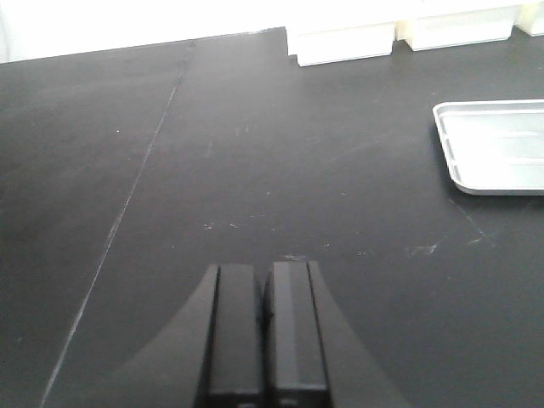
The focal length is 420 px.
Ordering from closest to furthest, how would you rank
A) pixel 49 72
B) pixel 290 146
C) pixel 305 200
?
pixel 305 200 → pixel 290 146 → pixel 49 72

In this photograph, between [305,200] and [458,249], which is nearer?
[458,249]

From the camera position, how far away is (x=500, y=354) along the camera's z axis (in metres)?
0.230

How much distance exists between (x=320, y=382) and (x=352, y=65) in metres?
0.549

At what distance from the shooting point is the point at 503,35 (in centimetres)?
56.7

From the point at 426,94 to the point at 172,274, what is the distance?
34.4 cm

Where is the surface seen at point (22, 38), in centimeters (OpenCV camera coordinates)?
(-44.7, -27.5, 77.3)

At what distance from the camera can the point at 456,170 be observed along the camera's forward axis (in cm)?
35.6

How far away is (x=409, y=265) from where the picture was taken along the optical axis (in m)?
0.286

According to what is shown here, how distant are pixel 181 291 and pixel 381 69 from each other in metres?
0.402

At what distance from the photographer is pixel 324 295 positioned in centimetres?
9.8

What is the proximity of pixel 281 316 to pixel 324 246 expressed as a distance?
0.734 ft

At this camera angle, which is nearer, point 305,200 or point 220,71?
point 305,200

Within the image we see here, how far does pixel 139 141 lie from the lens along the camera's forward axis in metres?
0.483

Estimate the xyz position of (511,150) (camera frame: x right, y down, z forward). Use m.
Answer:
(0.213, -0.032, 0.368)

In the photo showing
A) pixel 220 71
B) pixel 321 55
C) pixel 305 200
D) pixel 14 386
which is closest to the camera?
pixel 14 386

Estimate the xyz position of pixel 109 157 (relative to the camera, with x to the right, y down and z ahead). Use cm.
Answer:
(-17.2, -3.3, 46.3)

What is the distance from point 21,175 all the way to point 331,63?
1.354 feet

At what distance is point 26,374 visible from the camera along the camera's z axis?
0.258 m

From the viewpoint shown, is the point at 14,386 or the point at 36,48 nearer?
the point at 14,386

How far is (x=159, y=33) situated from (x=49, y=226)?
509mm

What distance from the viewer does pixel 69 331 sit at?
0.917ft

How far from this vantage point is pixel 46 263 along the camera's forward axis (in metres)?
0.336
